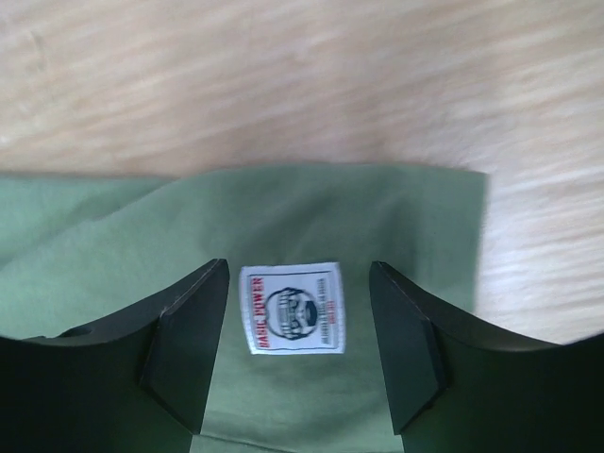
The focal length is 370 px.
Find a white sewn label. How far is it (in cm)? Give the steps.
Pixel: (293, 304)
Edges: (241, 312), (342, 307)
Span in pixels = √((342 − 241)² + (312 − 307)²) = 101 px
Actual span ≈ 4.3 cm
Distance = focal length × actual span / span in pixels = 370 × 4.3 / 101 = 15.8 cm
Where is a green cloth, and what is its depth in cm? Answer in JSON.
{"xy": [91, 245], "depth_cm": 17.3}
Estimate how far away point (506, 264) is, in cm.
14.8
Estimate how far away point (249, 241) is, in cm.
16.0
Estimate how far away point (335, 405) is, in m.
0.17
